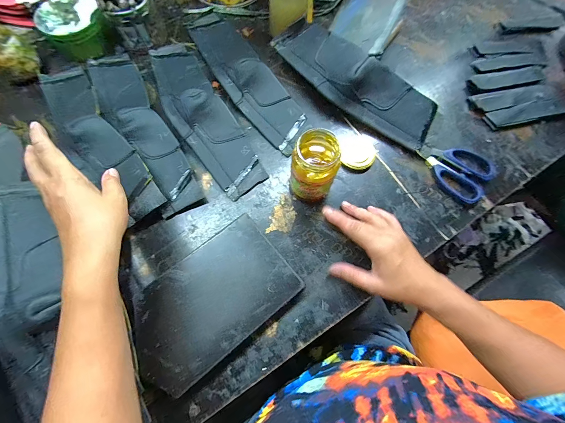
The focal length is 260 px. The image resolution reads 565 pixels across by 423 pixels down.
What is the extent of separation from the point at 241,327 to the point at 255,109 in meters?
0.338

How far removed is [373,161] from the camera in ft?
1.354

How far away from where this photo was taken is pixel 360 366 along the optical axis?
30.9cm

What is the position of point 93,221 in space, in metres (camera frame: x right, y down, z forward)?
(-0.187, 0.010, 0.256)

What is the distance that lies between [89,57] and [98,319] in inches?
18.30

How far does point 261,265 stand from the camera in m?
0.341

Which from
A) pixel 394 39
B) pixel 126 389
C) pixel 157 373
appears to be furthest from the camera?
pixel 394 39

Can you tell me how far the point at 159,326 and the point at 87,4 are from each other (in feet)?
1.769

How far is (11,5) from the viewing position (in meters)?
0.432

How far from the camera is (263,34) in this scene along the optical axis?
491 mm

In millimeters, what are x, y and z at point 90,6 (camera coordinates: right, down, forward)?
(-325, -348, 438)

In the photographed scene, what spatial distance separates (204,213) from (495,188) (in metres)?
0.450

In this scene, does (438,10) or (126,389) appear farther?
(438,10)

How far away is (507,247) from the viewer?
1.122 metres

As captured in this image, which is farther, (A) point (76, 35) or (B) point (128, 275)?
(A) point (76, 35)

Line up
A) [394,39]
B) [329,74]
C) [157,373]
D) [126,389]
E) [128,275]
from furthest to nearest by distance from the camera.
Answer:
[394,39]
[329,74]
[128,275]
[157,373]
[126,389]

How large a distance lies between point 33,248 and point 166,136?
221 mm

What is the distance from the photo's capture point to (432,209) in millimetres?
392

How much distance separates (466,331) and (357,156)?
10.66 inches

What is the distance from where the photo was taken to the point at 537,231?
113.1 cm

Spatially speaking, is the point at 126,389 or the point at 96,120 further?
the point at 96,120

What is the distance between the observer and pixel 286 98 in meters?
0.443

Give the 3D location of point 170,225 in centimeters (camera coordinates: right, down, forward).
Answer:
(-16.6, 2.1, 38.2)
